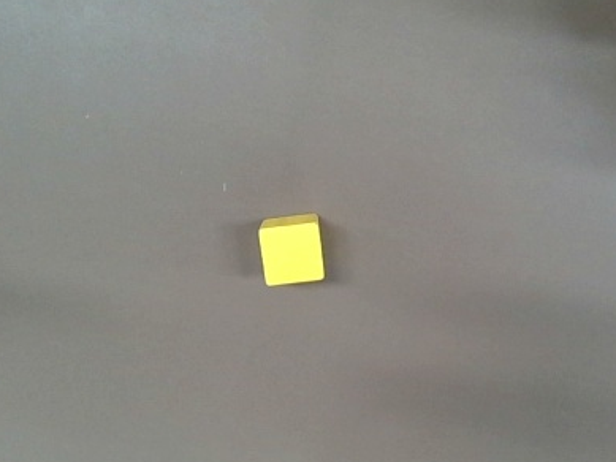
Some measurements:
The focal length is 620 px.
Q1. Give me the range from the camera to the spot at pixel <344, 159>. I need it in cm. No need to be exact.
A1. Looks like 54 centimetres.

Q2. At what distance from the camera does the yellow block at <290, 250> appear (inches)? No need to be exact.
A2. Roughly 20 inches from the viewpoint.

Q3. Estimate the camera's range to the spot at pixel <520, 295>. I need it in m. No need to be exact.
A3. The spot at pixel <520, 295> sits about 0.56 metres away.

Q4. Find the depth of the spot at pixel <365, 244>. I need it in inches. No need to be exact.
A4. Roughly 22 inches.

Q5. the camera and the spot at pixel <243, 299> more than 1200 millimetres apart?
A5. no

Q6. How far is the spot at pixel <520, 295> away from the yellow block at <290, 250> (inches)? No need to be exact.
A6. Straight line: 9 inches.

